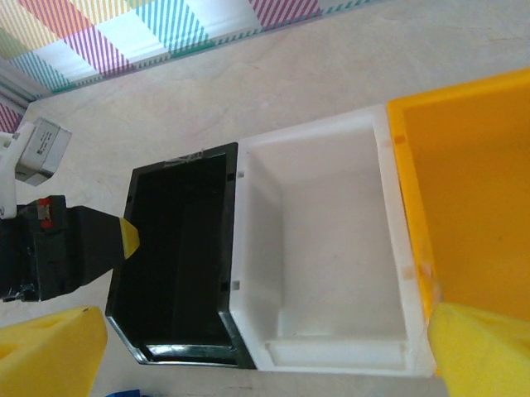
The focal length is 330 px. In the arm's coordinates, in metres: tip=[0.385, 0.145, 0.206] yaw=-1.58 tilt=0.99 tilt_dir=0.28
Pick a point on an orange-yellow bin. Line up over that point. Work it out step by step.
Orange-yellow bin: pixel (472, 190)
Spot straight below the gripper: (356, 346)
Gap right in the picture ~ 0.100 m
Gap up in the picture ~ 0.112 m
Picture right, in the arm's axes = (cos(yaw), sin(yaw)) = (cos(-1.58), sin(-1.58)) = (-0.009, -1.000)
Picture up, in the arm's axes = (-sin(yaw), cos(yaw)) = (1.000, -0.009)
Move = gap right * picture right + gap up * picture up = 0.100 * (-0.009, -1.000) + 0.112 * (1.000, -0.009) = (0.111, -0.101) m
Target = tip + move = (0.385, 0.145) + (0.111, -0.101) = (0.496, 0.044) m
Distance to move = sqrt(0.111**2 + (-0.101)**2) = 0.150 m
Lined up already (within 0.02 m)? 0.150 >= 0.02, so no
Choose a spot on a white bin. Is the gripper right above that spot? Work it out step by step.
White bin: pixel (331, 248)
Spot straight below the gripper: (356, 346)
Gap right in the picture ~ -0.018 m
Gap up in the picture ~ 0.083 m
Picture right, in the arm's axes = (cos(yaw), sin(yaw)) = (cos(-1.58), sin(-1.58)) = (-0.009, -1.000)
Picture up, in the arm's axes = (-sin(yaw), cos(yaw)) = (1.000, -0.009)
Move = gap right * picture right + gap up * picture up = -0.018 * (-0.009, -1.000) + 0.083 * (1.000, -0.009) = (0.083, 0.017) m
Target = tip + move = (0.385, 0.145) + (0.083, 0.017) = (0.468, 0.162) m
Distance to move = sqrt(0.083**2 + 0.017**2) = 0.085 m
Lined up (within 0.02 m)? 0.085 >= 0.02, so no
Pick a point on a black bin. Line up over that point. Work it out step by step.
Black bin: pixel (178, 256)
Spot straight below the gripper: (356, 346)
Gap right in the picture ~ -0.173 m
Gap up in the picture ~ 0.090 m
Picture right, in the arm's axes = (cos(yaw), sin(yaw)) = (cos(-1.58), sin(-1.58)) = (-0.009, -1.000)
Picture up, in the arm's axes = (-sin(yaw), cos(yaw)) = (1.000, -0.009)
Move = gap right * picture right + gap up * picture up = -0.173 * (-0.009, -1.000) + 0.090 * (1.000, -0.009) = (0.092, 0.172) m
Target = tip + move = (0.385, 0.145) + (0.092, 0.172) = (0.477, 0.317) m
Distance to move = sqrt(0.092**2 + 0.172**2) = 0.195 m
Lined up already (within 0.02 m)? 0.195 >= 0.02, so no
